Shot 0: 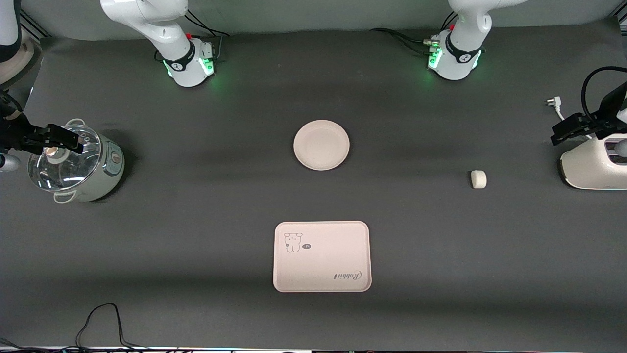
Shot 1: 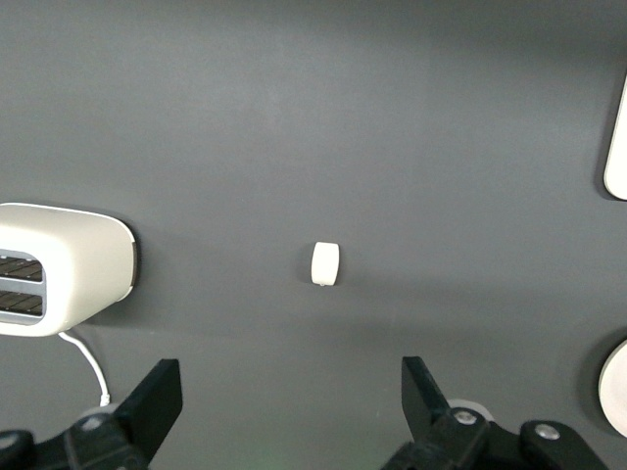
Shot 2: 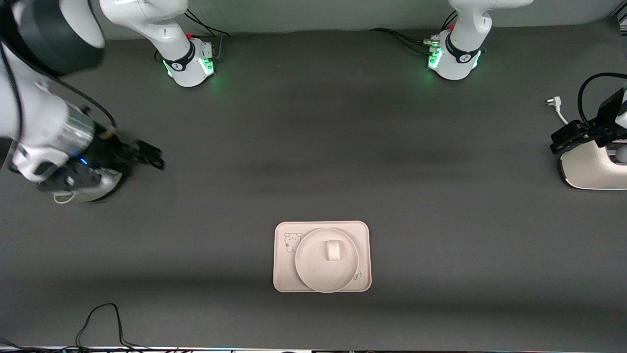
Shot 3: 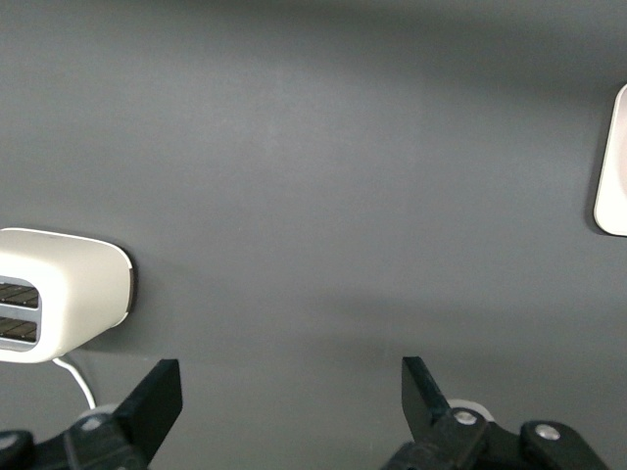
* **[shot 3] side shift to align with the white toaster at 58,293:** left 28.6 cm
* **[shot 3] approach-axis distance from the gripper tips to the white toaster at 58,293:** 26.6 cm
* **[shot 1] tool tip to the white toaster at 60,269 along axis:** 26.0 cm
